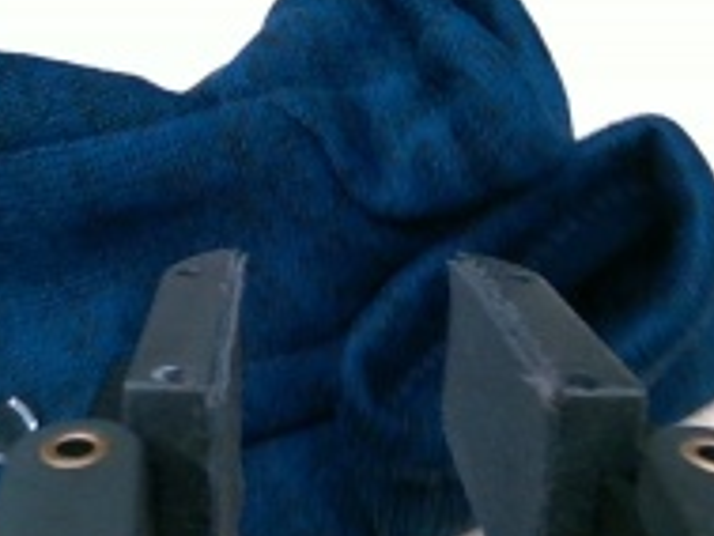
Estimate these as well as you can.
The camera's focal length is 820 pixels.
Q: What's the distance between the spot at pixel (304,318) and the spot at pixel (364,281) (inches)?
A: It's about 0.6 in.
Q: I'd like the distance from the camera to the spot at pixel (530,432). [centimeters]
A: Maybe 8.1 cm.
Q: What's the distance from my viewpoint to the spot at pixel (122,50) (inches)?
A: 11.1 in.
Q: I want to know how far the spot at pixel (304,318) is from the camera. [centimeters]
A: Looks like 17.0 cm.
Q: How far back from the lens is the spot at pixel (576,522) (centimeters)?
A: About 8.1 cm.
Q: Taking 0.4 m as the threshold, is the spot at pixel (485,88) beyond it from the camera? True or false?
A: false
